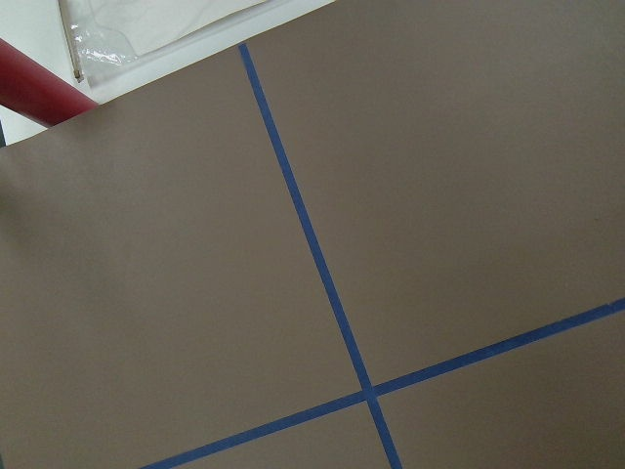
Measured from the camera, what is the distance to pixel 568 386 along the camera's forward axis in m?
0.411

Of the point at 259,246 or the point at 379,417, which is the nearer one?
the point at 379,417

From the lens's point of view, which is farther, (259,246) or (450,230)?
(259,246)

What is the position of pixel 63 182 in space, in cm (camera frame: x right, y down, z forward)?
(-28.8, -6.3, 52.4)

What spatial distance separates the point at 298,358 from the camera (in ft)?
1.491

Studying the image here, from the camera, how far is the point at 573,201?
43.1 cm

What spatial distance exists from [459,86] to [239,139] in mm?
236

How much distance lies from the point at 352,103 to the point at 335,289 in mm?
197

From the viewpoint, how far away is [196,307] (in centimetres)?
47.8

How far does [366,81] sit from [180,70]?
0.699 ft

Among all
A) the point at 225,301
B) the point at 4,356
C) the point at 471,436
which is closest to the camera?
the point at 471,436

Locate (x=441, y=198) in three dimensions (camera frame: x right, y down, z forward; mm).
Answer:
(128, -38, 452)

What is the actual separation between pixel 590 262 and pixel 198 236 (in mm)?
387

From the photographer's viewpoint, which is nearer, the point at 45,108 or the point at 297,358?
the point at 297,358

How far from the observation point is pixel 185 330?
47.7 cm

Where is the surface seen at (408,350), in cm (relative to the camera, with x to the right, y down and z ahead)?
(9.2, 10.9, 43.8)

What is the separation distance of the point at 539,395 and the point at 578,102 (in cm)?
28.3

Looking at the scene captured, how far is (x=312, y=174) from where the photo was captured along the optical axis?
477 millimetres

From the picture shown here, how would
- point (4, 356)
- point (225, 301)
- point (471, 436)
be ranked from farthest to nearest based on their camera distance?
point (4, 356)
point (225, 301)
point (471, 436)

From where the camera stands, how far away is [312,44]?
49.7cm

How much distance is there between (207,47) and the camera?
0.628m

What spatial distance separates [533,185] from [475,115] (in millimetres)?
90

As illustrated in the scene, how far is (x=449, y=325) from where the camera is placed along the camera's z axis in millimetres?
435
